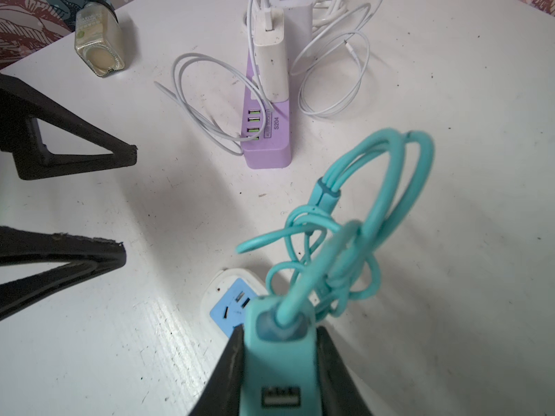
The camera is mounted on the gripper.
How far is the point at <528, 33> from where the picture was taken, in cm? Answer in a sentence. The point at <528, 33> lies at roughly 27.9 cm from the camera.
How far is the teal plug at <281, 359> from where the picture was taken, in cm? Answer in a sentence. The teal plug at <281, 359> lies at roughly 7.4 cm from the camera.
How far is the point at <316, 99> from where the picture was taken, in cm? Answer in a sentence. The point at <316, 99> lies at roughly 27.8 cm from the camera.
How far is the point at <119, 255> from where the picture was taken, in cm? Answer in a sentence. The point at <119, 255> lies at roughly 12.6 cm from the camera.
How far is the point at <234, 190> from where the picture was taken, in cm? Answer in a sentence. The point at <234, 190> lies at roughly 24.6 cm from the camera.
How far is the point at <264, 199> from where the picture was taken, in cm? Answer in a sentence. The point at <264, 199> lies at roughly 23.9 cm from the camera.
